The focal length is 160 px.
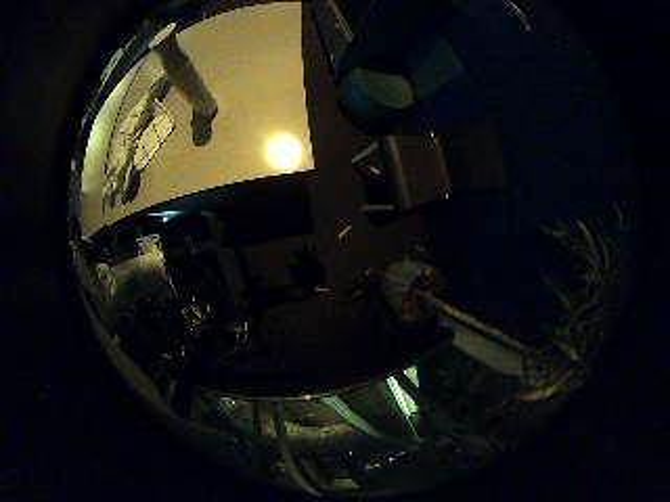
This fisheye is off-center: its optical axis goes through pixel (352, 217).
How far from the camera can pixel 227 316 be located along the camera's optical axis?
1.934 feet

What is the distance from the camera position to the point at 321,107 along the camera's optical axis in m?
1.152

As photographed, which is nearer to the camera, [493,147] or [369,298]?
[493,147]

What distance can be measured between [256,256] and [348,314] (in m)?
0.925

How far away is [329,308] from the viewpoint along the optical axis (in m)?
1.188

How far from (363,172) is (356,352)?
5.866 feet

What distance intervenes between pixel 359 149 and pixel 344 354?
197.6cm

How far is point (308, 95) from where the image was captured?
1.111 m

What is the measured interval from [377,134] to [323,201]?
78.8 cm

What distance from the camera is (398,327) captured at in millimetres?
1439

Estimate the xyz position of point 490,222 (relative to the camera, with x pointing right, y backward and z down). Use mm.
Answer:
(971, -895, 83)

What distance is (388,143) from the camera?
81.4 centimetres

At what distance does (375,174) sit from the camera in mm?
1329

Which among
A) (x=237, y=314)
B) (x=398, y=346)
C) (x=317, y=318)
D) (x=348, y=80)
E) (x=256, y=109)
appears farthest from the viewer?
(x=398, y=346)

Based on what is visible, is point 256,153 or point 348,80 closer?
point 256,153

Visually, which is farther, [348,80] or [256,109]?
[348,80]

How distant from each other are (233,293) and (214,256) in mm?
243

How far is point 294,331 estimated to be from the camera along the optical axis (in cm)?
106.7

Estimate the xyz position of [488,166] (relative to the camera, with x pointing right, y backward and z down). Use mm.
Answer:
(812, -745, -273)

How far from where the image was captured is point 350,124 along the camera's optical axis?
4.091ft

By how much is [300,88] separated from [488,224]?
4.330 feet

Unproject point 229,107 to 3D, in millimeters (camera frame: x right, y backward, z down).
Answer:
(-305, -266, -251)

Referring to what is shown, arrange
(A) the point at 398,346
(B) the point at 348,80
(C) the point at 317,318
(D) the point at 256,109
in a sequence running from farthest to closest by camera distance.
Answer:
1. (A) the point at 398,346
2. (C) the point at 317,318
3. (B) the point at 348,80
4. (D) the point at 256,109
